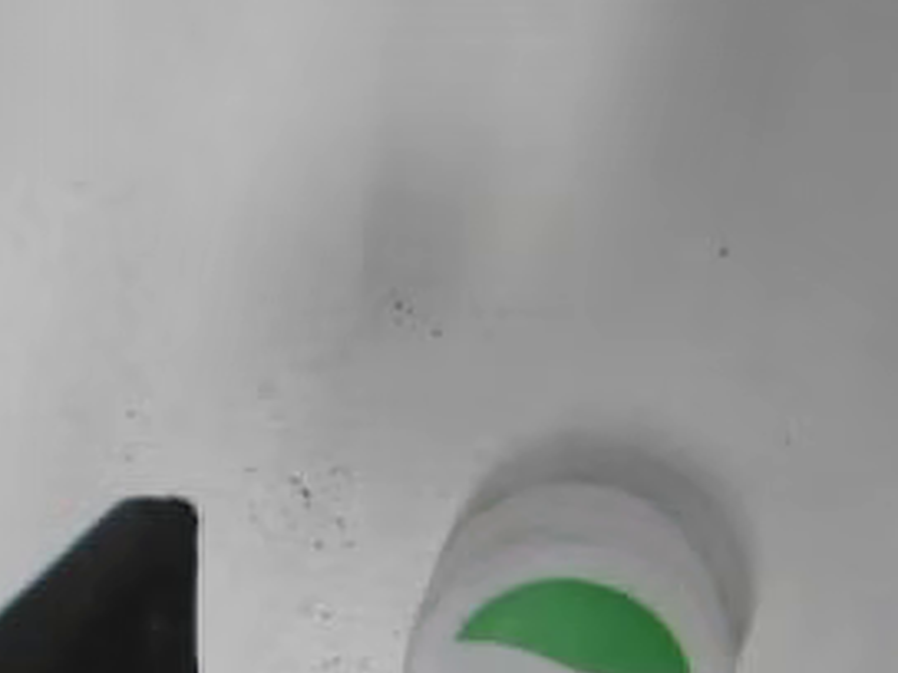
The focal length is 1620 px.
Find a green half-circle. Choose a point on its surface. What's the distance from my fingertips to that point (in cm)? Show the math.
Where the fingertips would meet: pixel (567, 616), depth ≈ 12.1 cm
Green half-circle: pixel (599, 635), depth ≈ 14.6 cm
Forward = object depth − fingertip depth = 14.6 − 12.1 = 2.5 cm
Right of the fingertips ≈ 0.3 cm
Down from the fingertips ≈ 0.7 cm
Distance = √(forward² + right² + down²) = √(2.5² + 0.3² + 0.7²) = 2.6 cm
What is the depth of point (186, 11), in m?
0.152
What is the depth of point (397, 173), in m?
0.153
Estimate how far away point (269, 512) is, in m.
0.161
